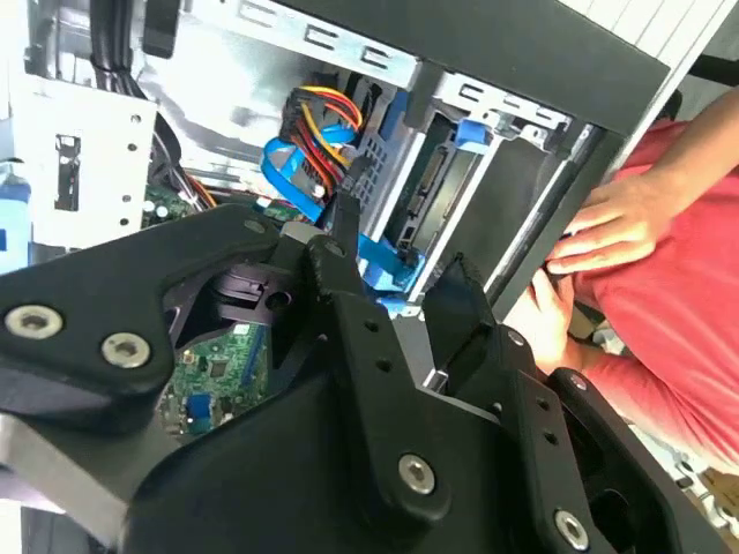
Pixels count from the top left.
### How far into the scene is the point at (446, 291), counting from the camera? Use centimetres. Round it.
~15 centimetres

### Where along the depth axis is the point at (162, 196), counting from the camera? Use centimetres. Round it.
~32 centimetres

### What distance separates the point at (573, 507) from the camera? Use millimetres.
~70 millimetres

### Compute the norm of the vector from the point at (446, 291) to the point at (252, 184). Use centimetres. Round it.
~19 centimetres

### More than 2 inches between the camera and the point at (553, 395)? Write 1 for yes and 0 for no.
1

